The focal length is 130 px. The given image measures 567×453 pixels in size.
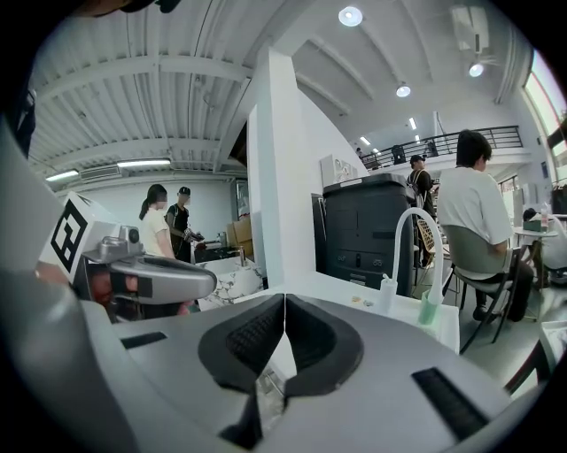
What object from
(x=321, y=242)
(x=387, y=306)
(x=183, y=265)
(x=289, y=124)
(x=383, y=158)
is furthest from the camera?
(x=383, y=158)

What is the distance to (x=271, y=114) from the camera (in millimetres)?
638

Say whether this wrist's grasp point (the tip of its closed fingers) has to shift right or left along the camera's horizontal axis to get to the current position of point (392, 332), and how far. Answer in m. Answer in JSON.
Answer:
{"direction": "right", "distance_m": 0.054}

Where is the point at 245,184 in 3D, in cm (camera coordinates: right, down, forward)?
(-78.8, -81.0, 246.7)

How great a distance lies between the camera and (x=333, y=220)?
0.883 m

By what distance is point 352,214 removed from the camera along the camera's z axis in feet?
2.519

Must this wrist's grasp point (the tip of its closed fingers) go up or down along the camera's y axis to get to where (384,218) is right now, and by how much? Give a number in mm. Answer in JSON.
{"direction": "up", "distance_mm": 97}

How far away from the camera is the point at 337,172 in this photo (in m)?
2.172

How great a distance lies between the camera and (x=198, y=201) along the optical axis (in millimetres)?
3057

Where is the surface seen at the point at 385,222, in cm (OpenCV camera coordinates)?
(53.2, -2.0, 62.5)

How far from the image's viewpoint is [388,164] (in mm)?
4538

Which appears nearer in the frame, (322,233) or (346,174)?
(322,233)

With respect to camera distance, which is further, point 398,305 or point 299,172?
point 299,172

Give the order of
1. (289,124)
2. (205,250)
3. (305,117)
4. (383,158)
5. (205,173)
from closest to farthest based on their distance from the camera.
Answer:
(289,124) < (205,250) < (305,117) < (205,173) < (383,158)

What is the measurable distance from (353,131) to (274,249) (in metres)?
6.794

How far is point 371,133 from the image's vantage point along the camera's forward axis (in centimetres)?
463.0

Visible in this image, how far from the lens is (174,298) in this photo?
0.095 m

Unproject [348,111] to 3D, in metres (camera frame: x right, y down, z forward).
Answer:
(2.697, -4.996, 4.473)

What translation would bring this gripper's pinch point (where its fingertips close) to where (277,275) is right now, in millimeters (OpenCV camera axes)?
(-43, 225, 620)

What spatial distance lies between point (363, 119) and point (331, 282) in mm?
6784

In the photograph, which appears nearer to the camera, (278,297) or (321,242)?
(278,297)

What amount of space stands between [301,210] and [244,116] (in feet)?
6.130

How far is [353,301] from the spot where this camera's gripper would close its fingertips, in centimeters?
52.4

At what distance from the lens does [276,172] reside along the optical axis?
25.56 inches

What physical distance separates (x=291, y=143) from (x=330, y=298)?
0.826 meters

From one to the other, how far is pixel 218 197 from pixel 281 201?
327.8 centimetres

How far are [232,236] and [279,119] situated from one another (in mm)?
1464
